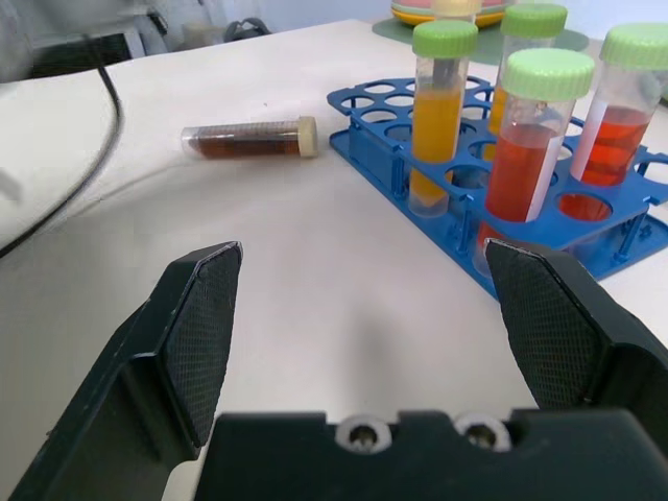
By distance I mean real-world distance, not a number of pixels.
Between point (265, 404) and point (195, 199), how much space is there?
0.187 meters

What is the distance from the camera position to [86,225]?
29.5 centimetres

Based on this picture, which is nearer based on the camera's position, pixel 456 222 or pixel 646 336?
pixel 646 336

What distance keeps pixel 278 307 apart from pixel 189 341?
0.155 metres

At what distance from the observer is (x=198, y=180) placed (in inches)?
13.27

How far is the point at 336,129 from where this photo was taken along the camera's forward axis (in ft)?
1.283

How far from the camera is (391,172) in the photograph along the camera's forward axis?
10.90 inches

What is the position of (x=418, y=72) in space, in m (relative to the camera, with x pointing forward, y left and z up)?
(0.227, -0.049, 0.098)

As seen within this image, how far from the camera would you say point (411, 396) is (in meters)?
0.178

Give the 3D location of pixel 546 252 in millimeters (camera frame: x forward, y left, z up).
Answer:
(80, -42, 0)

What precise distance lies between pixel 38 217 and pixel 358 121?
0.825 feet

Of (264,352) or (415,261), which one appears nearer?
(264,352)

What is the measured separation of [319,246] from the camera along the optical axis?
261mm

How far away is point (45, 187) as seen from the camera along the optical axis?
34.2cm

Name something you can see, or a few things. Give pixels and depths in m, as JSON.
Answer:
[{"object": "cream cap", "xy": [307, 137], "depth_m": 0.342}]

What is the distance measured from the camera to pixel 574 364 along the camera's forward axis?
6.8 cm

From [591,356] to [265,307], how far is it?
0.177 meters

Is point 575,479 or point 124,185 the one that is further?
point 124,185
